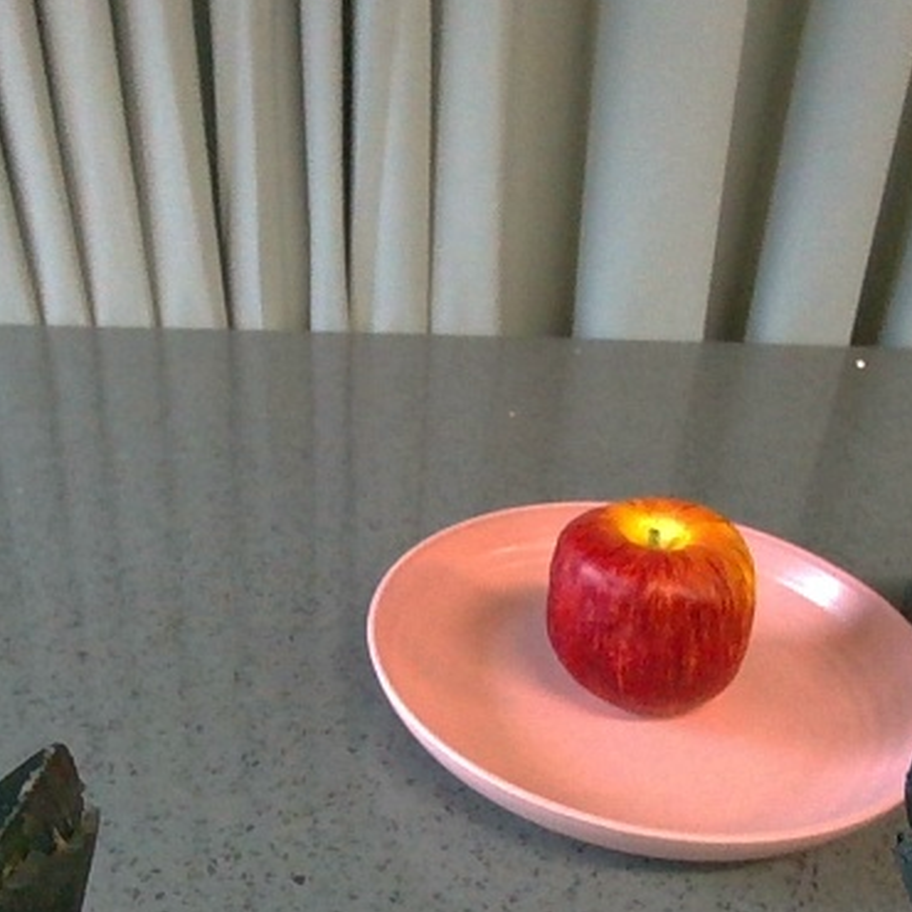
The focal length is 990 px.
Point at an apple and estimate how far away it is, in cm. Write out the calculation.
Pixel: (649, 573)
Endpoints: (651, 499), (651, 716)
Apparent size = 716 - 499 = 217 px
Real size: about 7.3 cm
Distance = focal length * real size / apparent size = 990 * 7.3 / 217 = 33.3 cm
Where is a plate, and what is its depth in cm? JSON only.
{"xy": [792, 760], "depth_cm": 32.2}
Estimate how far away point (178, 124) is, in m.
0.645
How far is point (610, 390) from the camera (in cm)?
63.5
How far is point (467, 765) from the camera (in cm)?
28.4
